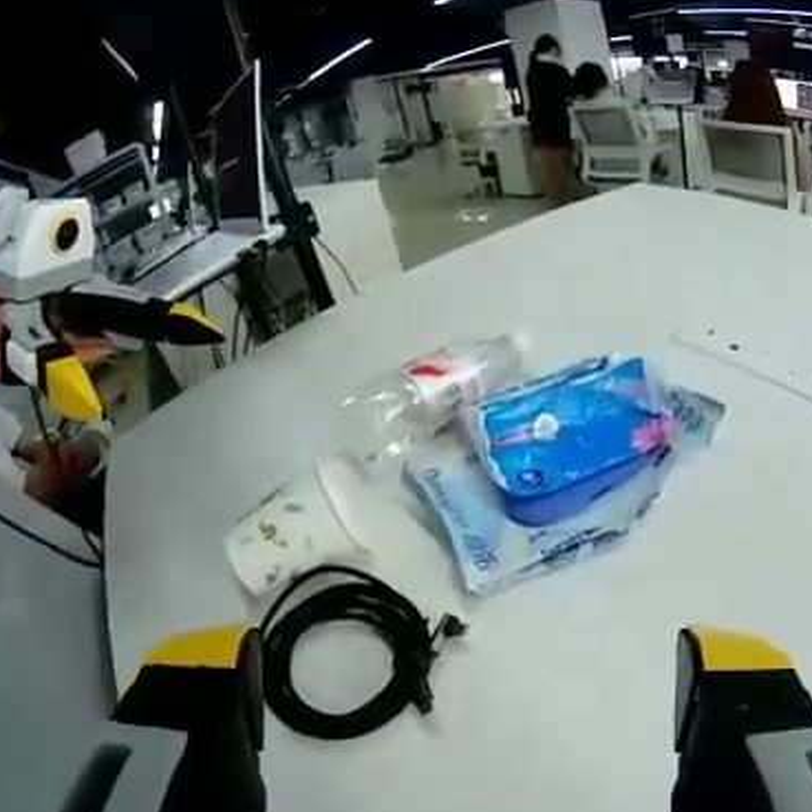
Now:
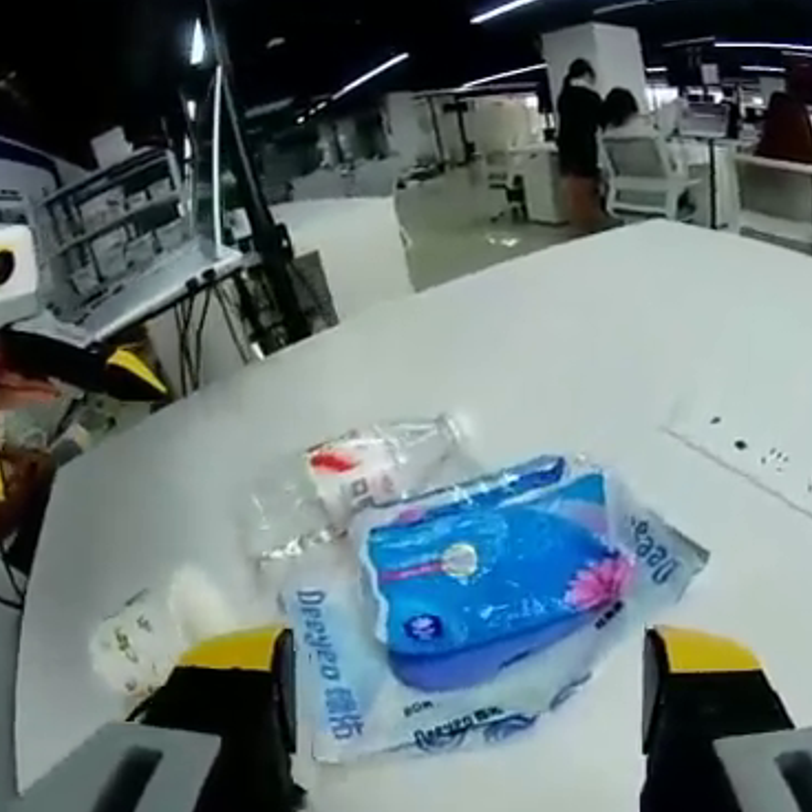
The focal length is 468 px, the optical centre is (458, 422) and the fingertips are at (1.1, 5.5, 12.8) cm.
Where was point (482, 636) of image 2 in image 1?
[573, 478]
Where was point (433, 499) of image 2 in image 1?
[511, 393]
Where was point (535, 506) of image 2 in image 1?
[594, 385]
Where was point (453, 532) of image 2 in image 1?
[540, 406]
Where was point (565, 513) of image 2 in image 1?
[618, 388]
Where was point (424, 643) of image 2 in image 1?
[534, 486]
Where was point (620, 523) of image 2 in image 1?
[658, 392]
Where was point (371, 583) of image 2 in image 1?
[482, 452]
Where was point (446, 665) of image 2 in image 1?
[552, 502]
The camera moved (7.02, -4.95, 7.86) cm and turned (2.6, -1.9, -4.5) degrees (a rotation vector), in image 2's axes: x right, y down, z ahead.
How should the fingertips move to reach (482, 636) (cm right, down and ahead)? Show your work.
In image 1: (573, 478)
Lens distortion: too large to triangulate
Depth ≈ 21.3 cm
Right of the camera ≈ 1.2 cm
Down from the camera ≈ 10.6 cm
Offset = (right, down, depth) - fingertips = (1.2, 10.6, 21.3) - (1.1, 5.5, 12.8) = (0.1, 5.1, 8.5) cm
Between the fingers? no
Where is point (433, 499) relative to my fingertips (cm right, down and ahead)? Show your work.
In image 1: (511, 393)
Lens distortion: small
Without the rotation = (511, 393) rotated by (-2.6, 1.9, 4.5) degrees = (528, 419)
Shift in x = 528 - 433 = 95 px
Pixels from centre = 528 - 458 = 70 px
Depth = (focal length · move right - pixels from centre · move ahead) / shift = (468 · 7.02 - 70 · 7.86) / 95 = (3285.36 - 550.2) / 95 = 2735.16 / 95 = 28.8 cm
Right of the camera = (x - centre x) · depth / focal length = (433 - 458) · 28.8 / 468 = -1.5 cm
Down from the camera = (y - centre y) · depth / focal length = (499 - 422) · 28.8 / 468 = 4.7 cm
Offset = (right, down, depth) - fingertips = (-1.5, 4.7, 28.8) - (1.1, 5.5, 12.8) = (-2.6, -0.8, 16.0) cm
Between the fingers? no
